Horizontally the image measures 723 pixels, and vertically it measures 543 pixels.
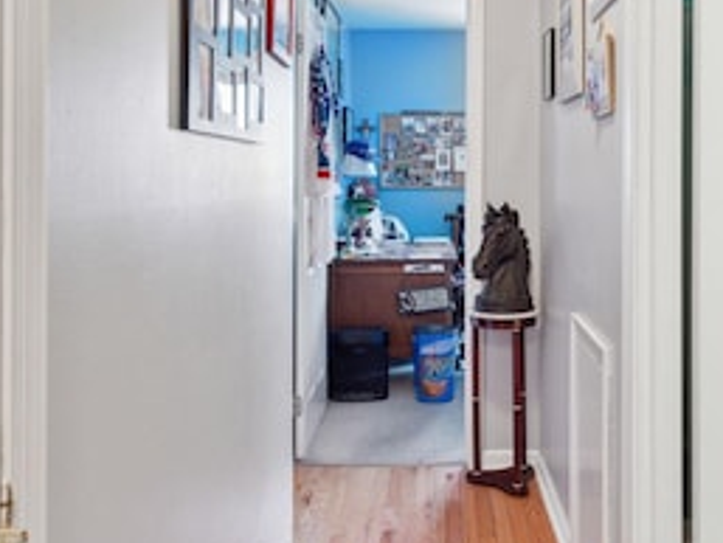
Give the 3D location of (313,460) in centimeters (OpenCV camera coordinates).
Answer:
(-19, 81, 401)

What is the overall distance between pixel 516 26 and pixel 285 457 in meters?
2.02

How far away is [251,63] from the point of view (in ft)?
6.64

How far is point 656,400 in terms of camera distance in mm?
1889

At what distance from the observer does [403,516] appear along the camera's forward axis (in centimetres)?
335

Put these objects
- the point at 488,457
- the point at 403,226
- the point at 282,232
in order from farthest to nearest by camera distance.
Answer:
the point at 403,226, the point at 488,457, the point at 282,232

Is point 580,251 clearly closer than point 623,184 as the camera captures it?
No

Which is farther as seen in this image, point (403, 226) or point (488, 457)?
point (403, 226)

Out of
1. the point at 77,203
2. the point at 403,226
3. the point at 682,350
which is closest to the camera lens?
the point at 77,203

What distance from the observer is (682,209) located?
1884 millimetres

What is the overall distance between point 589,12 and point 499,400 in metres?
1.94

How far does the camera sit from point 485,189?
3.68m

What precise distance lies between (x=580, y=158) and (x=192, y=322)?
145 cm

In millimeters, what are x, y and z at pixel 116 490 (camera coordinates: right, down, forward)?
(-330, 296, 1281)

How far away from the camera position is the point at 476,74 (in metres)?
3.64

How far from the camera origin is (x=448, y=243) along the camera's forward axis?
6.24 metres

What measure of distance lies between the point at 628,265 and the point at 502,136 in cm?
183

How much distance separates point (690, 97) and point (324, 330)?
11.2ft

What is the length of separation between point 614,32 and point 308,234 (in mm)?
2463

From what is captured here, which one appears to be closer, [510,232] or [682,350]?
[682,350]

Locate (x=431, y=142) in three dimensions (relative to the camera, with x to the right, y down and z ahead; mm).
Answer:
(553, -1000, 6676)

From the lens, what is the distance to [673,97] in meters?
1.85

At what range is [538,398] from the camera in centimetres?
371
